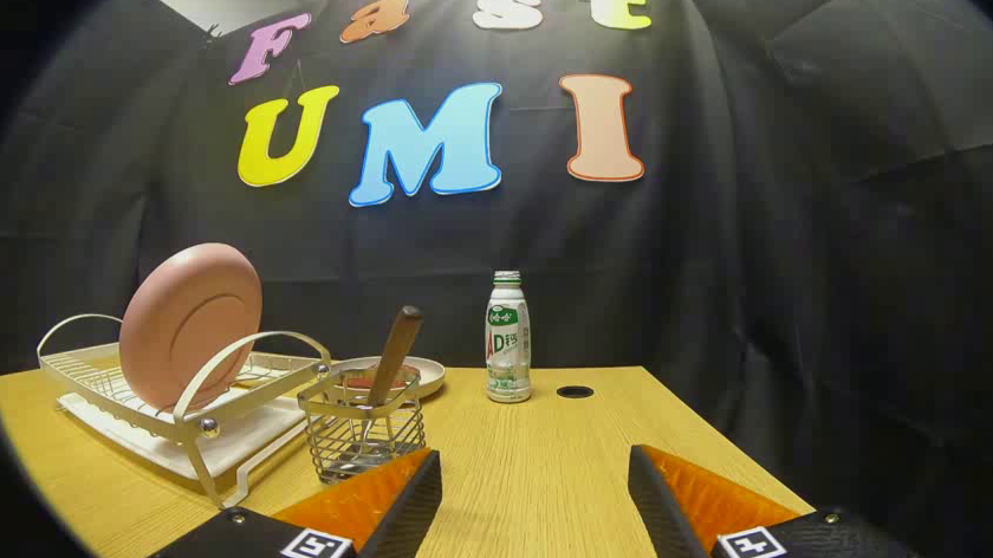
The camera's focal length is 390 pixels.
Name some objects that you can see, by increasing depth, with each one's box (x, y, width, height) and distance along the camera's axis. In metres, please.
wooden handle utensil: [366, 305, 57, 102], 0.190 m
white green bottle: [486, 271, 45, 131], 0.494 m
blue letter M: [349, 83, 152, 124], 0.712 m
yellow letter U: [238, 85, 100, 102], 0.722 m

